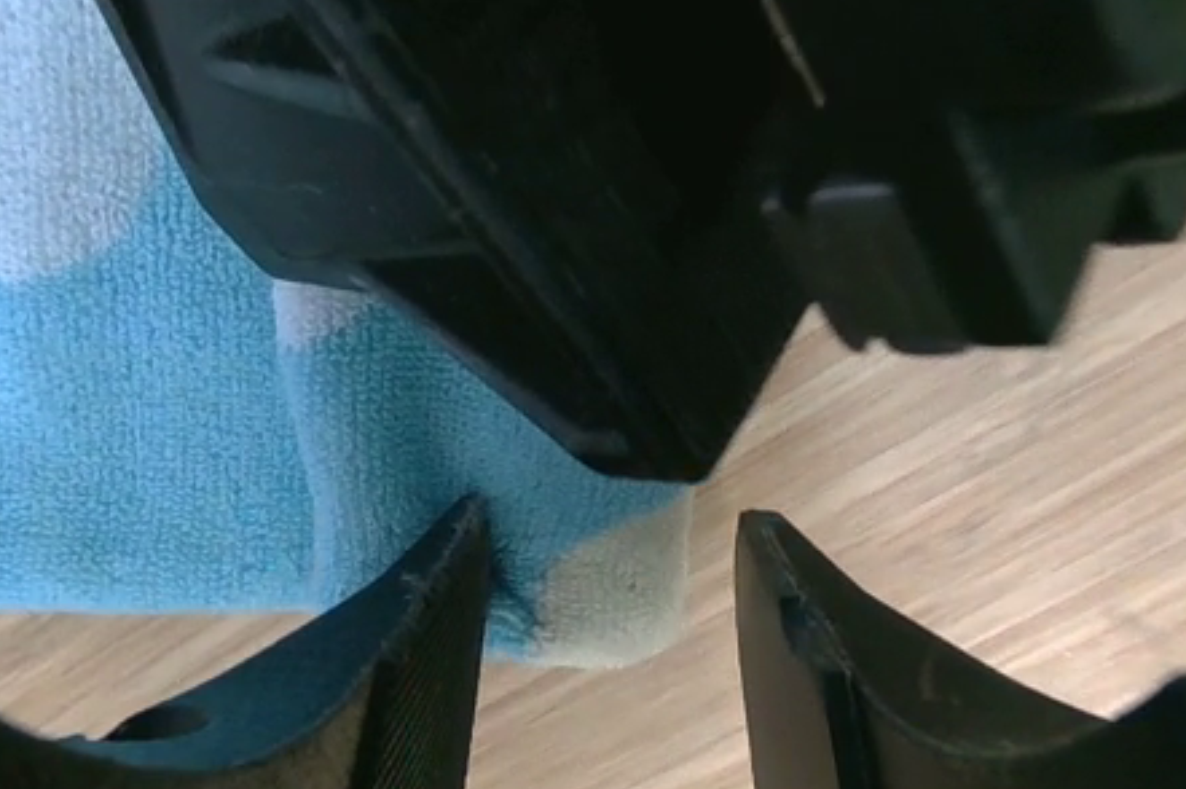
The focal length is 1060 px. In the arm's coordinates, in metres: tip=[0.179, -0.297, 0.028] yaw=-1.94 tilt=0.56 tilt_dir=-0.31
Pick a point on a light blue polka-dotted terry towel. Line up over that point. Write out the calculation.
Light blue polka-dotted terry towel: pixel (60, 406)
Spot straight below the gripper: (620, 534)
Gap right in the picture ≈ -0.078 m
Gap up in the picture ≈ 0.018 m
Picture right, in the arm's axes = (cos(yaw), sin(yaw)) = (cos(-1.94), sin(-1.94)) = (-0.361, -0.933)
Picture up, in the arm's axes = (-sin(yaw), cos(yaw)) = (0.933, -0.361)
Move = gap right × picture right + gap up × picture up = -0.078 × (-0.361, -0.933) + 0.018 × (0.933, -0.361) = (0.045, 0.066) m
Goal = tip + move = (0.179, -0.297) + (0.045, 0.066) = (0.224, -0.231) m
Length of the move = √(0.045² + 0.066²) = 0.080 m
Lined up to begin with (within 0.02 m)? 0.080 ≥ 0.02, so no
